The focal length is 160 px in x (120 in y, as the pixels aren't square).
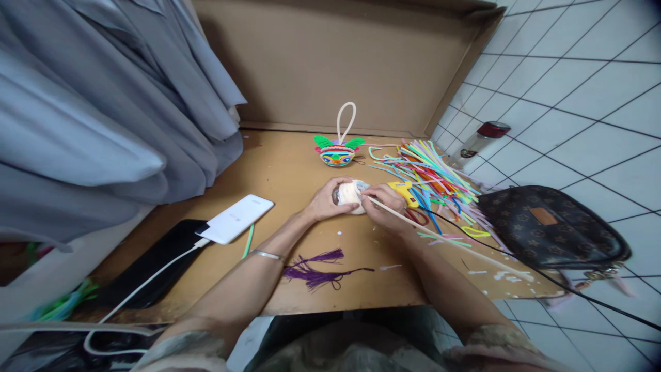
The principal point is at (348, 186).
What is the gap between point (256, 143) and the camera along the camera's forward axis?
0.595 meters

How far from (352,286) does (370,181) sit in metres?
0.330

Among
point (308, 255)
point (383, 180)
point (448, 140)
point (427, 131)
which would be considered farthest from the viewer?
point (427, 131)

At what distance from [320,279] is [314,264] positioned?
0.034 metres

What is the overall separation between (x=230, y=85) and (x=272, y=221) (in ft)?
1.674

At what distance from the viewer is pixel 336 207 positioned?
314 mm

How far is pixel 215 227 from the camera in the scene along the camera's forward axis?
0.313 meters

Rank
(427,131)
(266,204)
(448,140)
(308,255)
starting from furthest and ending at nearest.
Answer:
(427,131)
(448,140)
(266,204)
(308,255)

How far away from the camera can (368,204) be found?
295mm

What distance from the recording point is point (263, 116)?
2.166 ft

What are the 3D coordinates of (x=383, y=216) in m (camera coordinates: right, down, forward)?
(0.061, 0.071, 0.285)

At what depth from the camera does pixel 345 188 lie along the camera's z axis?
1.095 feet

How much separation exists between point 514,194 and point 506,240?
0.147 metres

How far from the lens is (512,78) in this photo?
0.446 m

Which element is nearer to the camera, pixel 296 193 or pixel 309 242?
pixel 309 242

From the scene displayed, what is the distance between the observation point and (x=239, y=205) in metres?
0.356

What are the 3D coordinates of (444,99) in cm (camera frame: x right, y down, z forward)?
(39.6, -47.9, 67.4)

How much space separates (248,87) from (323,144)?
19.50 inches

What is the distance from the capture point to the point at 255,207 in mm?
365

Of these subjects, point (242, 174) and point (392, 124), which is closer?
point (242, 174)

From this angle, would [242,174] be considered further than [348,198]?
Yes

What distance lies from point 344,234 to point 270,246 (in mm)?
148

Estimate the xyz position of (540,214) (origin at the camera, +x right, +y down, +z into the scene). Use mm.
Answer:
(402, 78, 338)
